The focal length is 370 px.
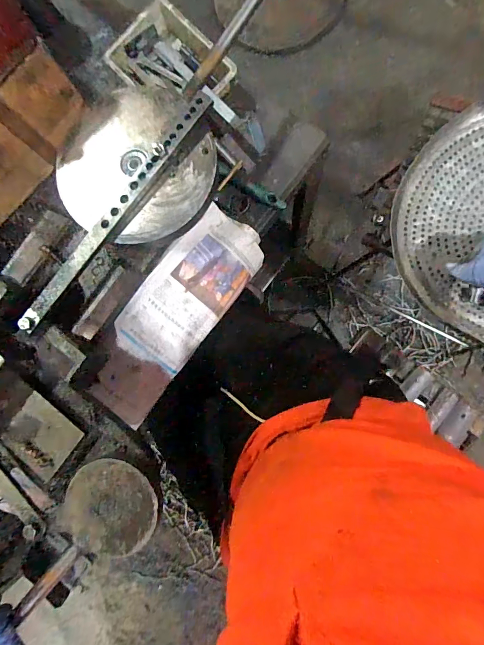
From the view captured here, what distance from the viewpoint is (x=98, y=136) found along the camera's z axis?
1.448 feet

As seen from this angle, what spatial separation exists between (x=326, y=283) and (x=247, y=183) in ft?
2.385

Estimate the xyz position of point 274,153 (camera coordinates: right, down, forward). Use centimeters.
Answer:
(4.8, -25.4, 56.0)

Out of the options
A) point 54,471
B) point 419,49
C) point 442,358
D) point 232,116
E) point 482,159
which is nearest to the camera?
point 54,471

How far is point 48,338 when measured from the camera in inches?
16.65

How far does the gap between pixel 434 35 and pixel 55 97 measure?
147.7cm

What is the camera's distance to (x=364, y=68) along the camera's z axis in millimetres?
1419

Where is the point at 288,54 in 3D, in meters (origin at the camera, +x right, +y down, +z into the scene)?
(0.169, -0.983, 1.369)

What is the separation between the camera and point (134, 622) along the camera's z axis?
4.029 ft

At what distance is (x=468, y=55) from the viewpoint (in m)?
1.363

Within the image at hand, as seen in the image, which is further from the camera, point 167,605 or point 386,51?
point 386,51

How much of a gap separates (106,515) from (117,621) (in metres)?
1.202

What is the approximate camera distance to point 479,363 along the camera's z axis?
117.8 cm

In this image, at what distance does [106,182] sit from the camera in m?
0.424

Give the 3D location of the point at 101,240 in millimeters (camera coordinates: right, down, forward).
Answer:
(-159, -93, 418)

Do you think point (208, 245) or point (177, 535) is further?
point (177, 535)

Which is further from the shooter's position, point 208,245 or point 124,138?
point 208,245

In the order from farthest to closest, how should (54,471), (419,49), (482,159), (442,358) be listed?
(419,49)
(442,358)
(482,159)
(54,471)

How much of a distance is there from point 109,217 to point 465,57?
159.2cm

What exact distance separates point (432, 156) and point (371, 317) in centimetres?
66.8

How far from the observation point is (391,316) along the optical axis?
3.901 feet

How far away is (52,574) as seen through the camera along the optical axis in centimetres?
39.2

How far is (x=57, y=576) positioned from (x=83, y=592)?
44.24 inches
